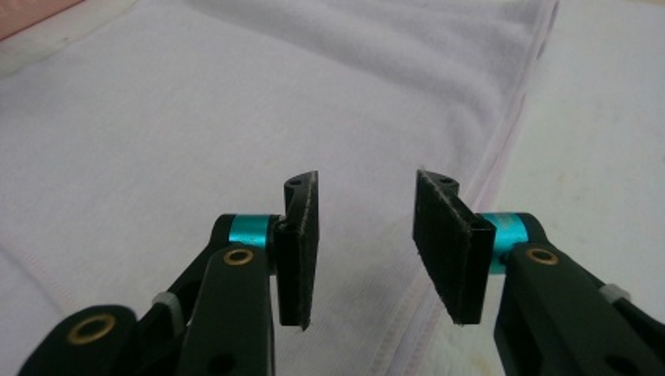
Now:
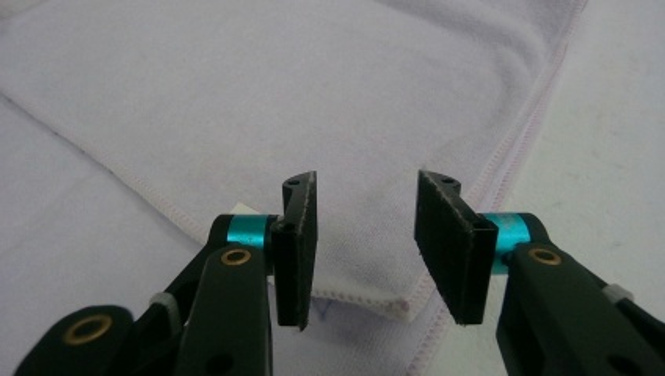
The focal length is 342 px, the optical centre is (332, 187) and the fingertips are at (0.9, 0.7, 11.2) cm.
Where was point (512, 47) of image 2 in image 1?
[465, 104]
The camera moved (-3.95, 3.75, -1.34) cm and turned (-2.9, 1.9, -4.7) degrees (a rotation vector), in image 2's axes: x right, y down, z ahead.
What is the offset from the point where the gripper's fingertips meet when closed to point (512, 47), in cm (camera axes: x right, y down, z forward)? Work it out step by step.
Match in image 1: (465, 104)
Lens distortion: small
Corrected for the turn = (465, 104) rotated by (2.9, -1.9, 4.7) degrees = (461, 97)
Disparity in x = 461 − 512 = -51 px
Pixels from centre = 461 − 332 = 129 px
Depth = (focal length × move right − pixels from centre × move ahead) / disparity = (342 × (-3.95) − 129 × (-1.34)) / (-51) = (-1350.9 − (-172.86)) / (-51) = -1178.04 / (-51) = 23.1 cm
Right of the camera = (x − centre x) × depth / focal length = (512 − 332) × 23.1 / 342 = 12.2 cm
Down from the camera = (y − centre y) × depth / focal length = (47 − 187) × 23.1 / 342 = -9.5 cm
From the fingertips = (right, down, depth) − fingertips = (12.2, -9.5, 23.1) − (0.9, 0.7, 11.2) = (11.3, -10.2, 11.9) cm
Between the fingers? no
